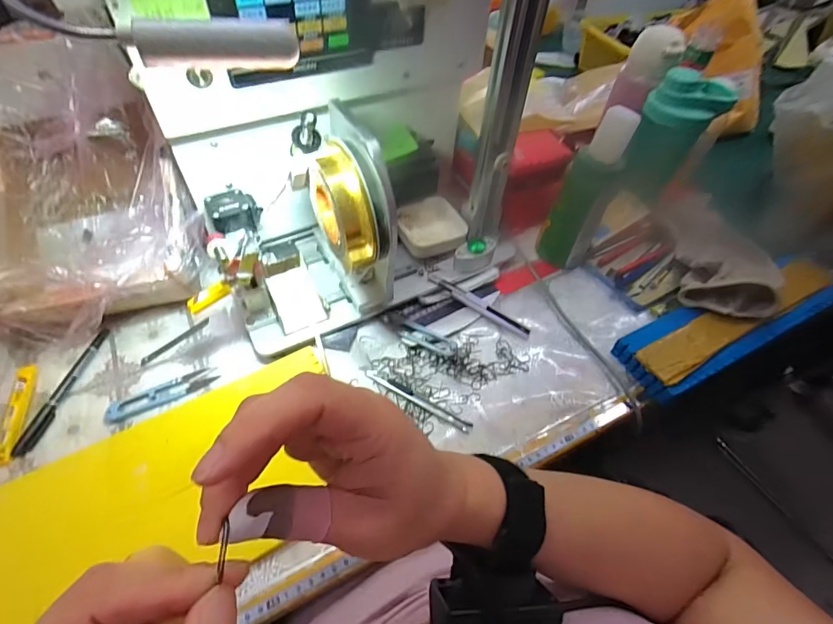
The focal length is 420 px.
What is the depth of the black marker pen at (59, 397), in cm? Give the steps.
Opposite edges: (108, 328), (15, 458)
Physical span parallel to the image plane ≈ 15.9 cm
Apparent span = √((108 − 15)² + (458 − 328)²) = 160 px
Depth = focal length × physical span / apparent span = 420 × 15.9 / 160 = 41.7 cm
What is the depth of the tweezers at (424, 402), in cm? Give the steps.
Opposite edges: (366, 371), (470, 429)
Physical span parallel to the image plane ≈ 12.4 cm
Apparent span = √((470 − 366)² + (429 − 371)²) = 119 px
Depth = focal length × physical span / apparent span = 420 × 12.4 / 119 = 43.8 cm
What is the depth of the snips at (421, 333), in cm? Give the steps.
Opposite edges: (385, 320), (456, 354)
Physical span parallel to the image plane ≈ 9.0 cm
Apparent span = √((456 − 385)² + (354 − 320)²) = 79 px
Depth = focal length × physical span / apparent span = 420 × 9.0 / 79 = 47.8 cm
